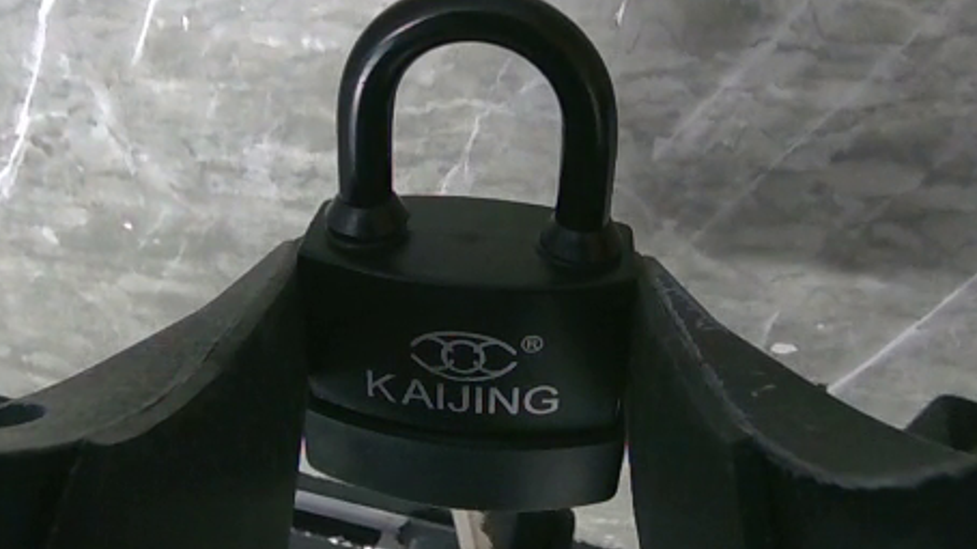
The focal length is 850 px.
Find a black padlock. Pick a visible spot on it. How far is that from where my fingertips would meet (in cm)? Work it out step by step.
Where the fingertips would meet: at (480, 267), depth ≈ 14.9 cm
Black padlock: at (470, 317), depth ≈ 12.6 cm
Forward = object depth − fingertip depth = 12.6 − 14.9 = -2.3 cm
Right of the fingertips ≈ -0.1 cm
Down from the fingertips ≈ 0.5 cm
Distance = √(forward² + right² + down²) = √((-2.3)² + (-0.1)² + 0.5²) = 2.4 cm
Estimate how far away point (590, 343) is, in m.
0.130
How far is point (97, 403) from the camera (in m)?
0.078
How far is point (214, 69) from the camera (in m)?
0.261
